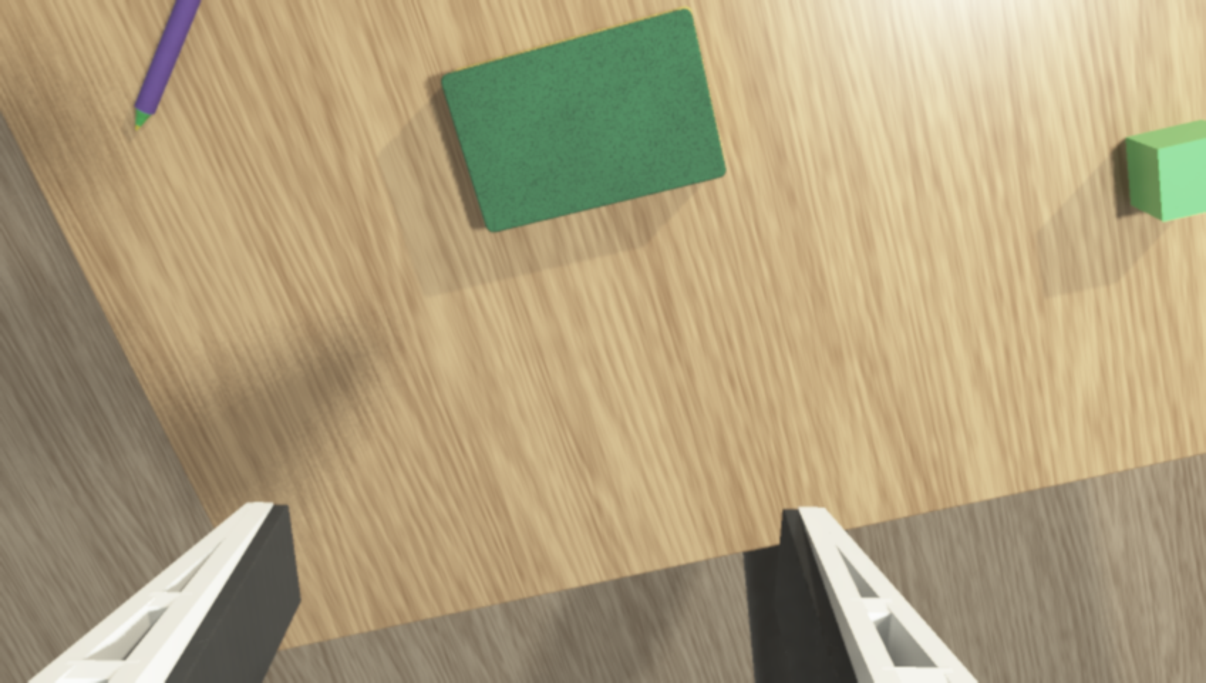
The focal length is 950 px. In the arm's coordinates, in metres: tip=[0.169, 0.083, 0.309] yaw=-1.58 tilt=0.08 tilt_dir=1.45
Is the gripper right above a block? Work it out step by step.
Block: at (1168, 171)
Going straight down, the gripper lands at: (633, 185)
Offset right in the picture ≈ 0.211 m
Offset up in the picture ≈ 0.010 m
Picture right, in the arm's axes = (cos(yaw), sin(yaw)) = (cos(-1.58), sin(-1.58)) = (-0.009, -1.000)
Picture up, in the arm's axes = (-sin(yaw), cos(yaw)) = (1.000, -0.009)
Move = offset right × picture right + offset up × picture up = 0.211 × (-0.009, -1.000) + 0.010 × (1.000, -0.009) = (0.008, -0.211) m
Goal = tip + move = (0.169, 0.083) + (0.008, -0.211) = (0.177, -0.128) m
Length of the move = √(0.008² + (-0.211)²) = 0.211 m
Lined up (within 0.02 m)? 0.211 ≥ 0.02, so no
